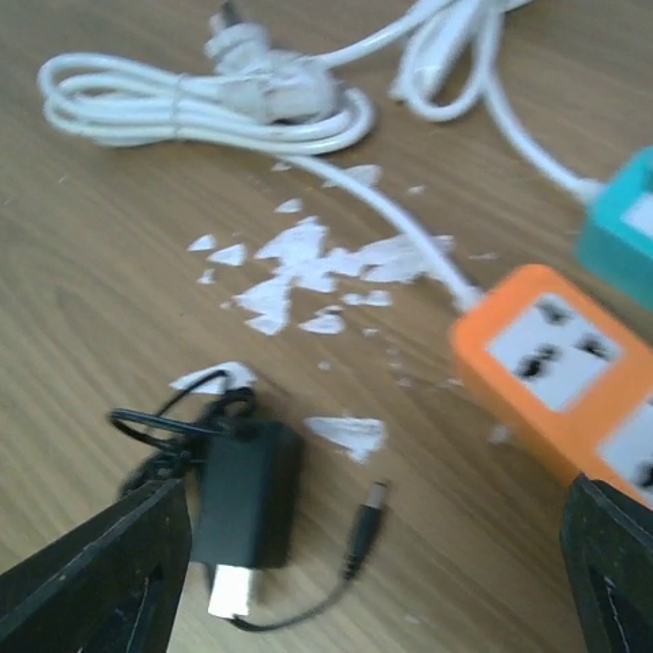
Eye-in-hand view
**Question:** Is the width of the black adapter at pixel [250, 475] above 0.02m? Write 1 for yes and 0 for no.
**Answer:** 1

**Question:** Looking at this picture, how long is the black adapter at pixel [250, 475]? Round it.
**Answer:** 0.07m

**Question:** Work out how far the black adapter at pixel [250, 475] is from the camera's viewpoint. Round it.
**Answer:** 0.18m

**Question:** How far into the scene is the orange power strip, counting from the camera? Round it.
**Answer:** 0.18m

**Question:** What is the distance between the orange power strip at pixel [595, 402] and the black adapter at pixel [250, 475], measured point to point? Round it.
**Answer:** 0.12m

